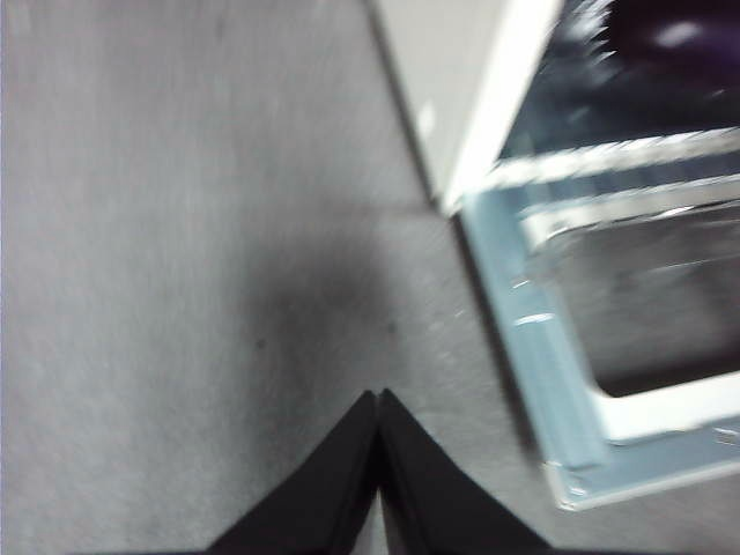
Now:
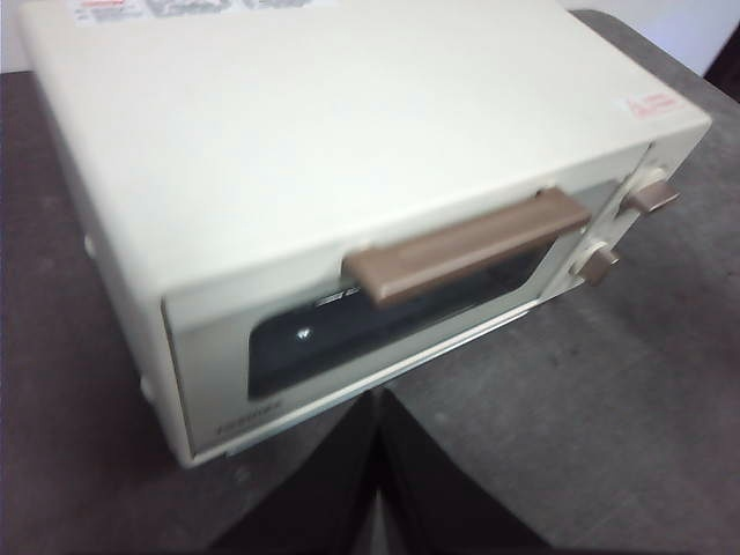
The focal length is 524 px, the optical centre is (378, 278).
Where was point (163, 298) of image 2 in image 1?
out of view
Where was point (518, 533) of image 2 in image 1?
on the gripper
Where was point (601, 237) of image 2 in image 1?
out of view
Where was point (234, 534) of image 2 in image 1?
on the gripper
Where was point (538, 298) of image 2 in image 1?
out of view
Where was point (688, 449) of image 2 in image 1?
out of view
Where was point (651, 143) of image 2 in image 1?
out of view
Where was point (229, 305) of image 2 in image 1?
out of view
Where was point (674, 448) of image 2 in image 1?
out of view
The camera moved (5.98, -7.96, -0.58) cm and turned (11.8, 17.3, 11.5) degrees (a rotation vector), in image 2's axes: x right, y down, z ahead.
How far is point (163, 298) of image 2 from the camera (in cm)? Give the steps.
In image 1: out of view, so can't triangulate
Depth ≈ 18.9 cm
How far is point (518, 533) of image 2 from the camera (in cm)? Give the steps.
In image 1: it moves with the camera, so can't triangulate
Depth ≈ 6.6 cm
